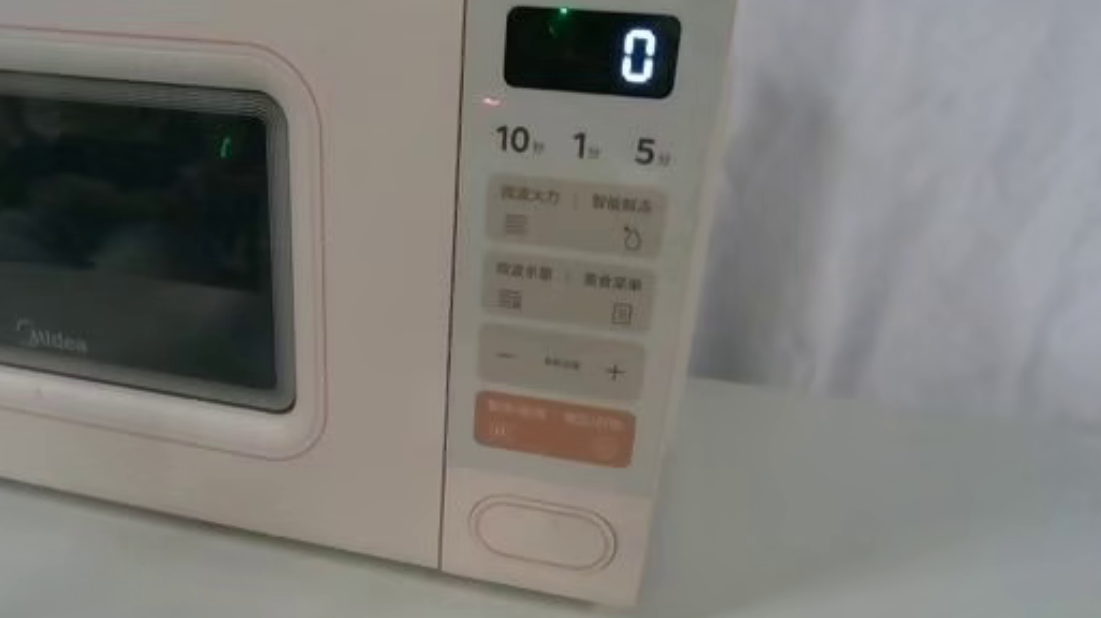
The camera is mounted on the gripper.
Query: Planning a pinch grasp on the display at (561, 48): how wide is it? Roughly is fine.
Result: 2 cm
